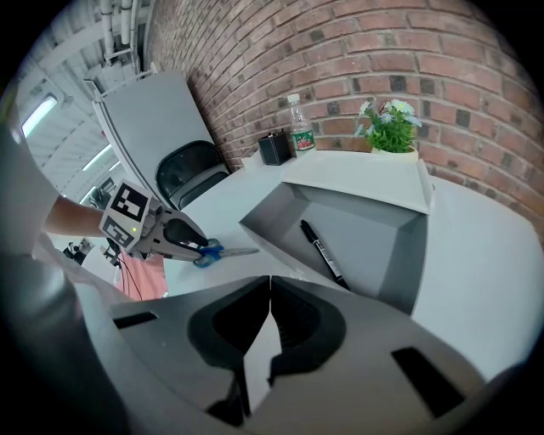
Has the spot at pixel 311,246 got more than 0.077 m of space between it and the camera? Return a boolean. True
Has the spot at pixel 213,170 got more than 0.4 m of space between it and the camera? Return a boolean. True
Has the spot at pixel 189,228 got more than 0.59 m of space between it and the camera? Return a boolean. False
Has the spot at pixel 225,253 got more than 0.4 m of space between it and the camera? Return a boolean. False
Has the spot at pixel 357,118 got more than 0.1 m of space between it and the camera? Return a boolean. True
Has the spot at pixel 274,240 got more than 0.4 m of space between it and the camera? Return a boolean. False
